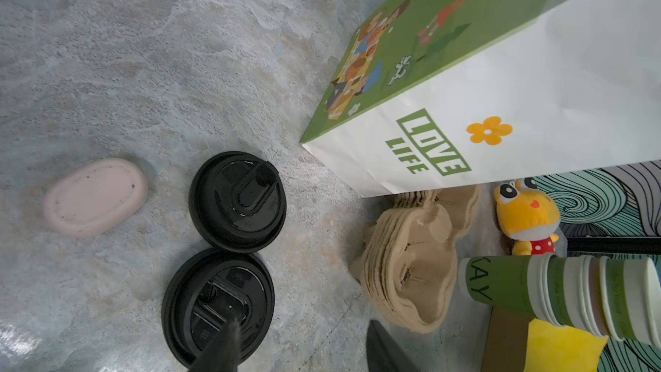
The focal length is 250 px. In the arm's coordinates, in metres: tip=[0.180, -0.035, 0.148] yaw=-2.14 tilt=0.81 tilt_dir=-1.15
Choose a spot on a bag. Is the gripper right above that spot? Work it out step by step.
Bag: at (508, 95)
Where the gripper would land: (224, 284)
Offset right in the picture ≈ 0.122 m
Offset up in the picture ≈ 0.109 m
Picture right, in the arm's axes = (cos(yaw), sin(yaw)) = (cos(-2.14), sin(-2.14)) = (-0.539, -0.842)
Picture up, in the arm's axes = (-sin(yaw), cos(yaw)) = (0.842, -0.539)
Move = offset right × picture right + offset up × picture up = 0.122 × (-0.539, -0.842) + 0.109 × (0.842, -0.539) = (0.026, -0.161) m
New position = tip + move = (0.180, -0.035) + (0.026, -0.161) = (0.206, -0.196) m
Length of the move = √(0.026² + (-0.161)²) = 0.163 m
Lined up (within 0.02 m)? 0.163 ≥ 0.02, so no
